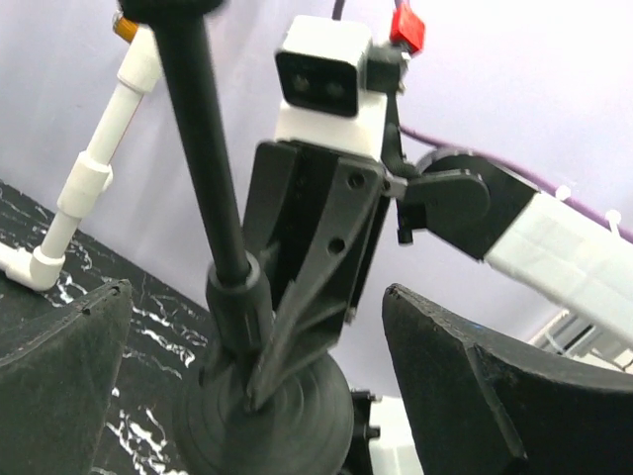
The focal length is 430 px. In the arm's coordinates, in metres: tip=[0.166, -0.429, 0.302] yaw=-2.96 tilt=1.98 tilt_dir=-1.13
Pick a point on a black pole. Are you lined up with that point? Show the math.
Black pole: pixel (181, 34)
Spot straight below the gripper: (254, 293)
Gap right in the picture ≈ -0.053 m
Gap up in the picture ≈ -0.039 m (measured in the arm's xy plane; from this camera angle, the point appears above the landing spot)
Picture right, in the arm's axes = (cos(yaw), sin(yaw)) = (cos(-2.96), sin(-2.96)) = (-0.984, -0.181)
Picture up, in the arm's axes = (-sin(yaw), cos(yaw)) = (0.181, -0.984)
Move = gap right × picture right + gap up × picture up = -0.053 × (-0.984, -0.181) + (-0.039) × (0.181, -0.984) = (0.045, 0.048) m
New position = tip + move = (0.166, -0.429) + (0.045, 0.048) = (0.211, -0.381) m
Length of the move = √(0.045² + 0.048²) = 0.066 m
Lined up (within 0.02 m)? 0.066 ≥ 0.02, so no
